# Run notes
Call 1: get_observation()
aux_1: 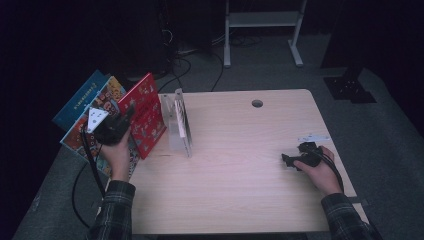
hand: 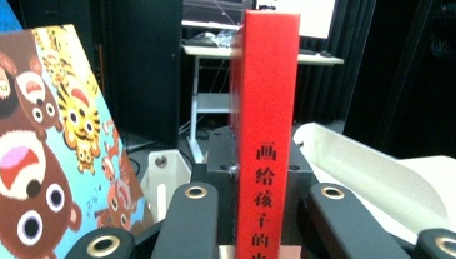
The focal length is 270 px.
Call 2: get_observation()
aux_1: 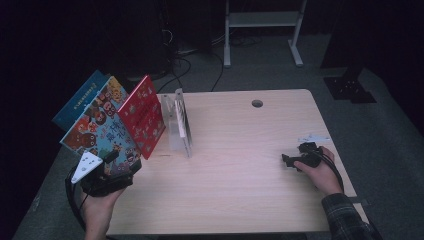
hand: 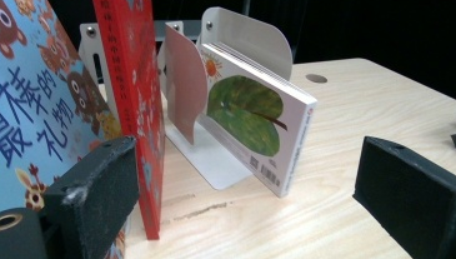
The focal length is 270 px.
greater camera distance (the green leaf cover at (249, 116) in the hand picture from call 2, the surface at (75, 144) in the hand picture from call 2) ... the green leaf cover at (249, 116) in the hand picture from call 2
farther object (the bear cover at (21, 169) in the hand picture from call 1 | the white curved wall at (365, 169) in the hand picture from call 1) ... the white curved wall
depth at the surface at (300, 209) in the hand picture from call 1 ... 7.9 cm
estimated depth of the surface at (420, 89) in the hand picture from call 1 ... 159.2 cm
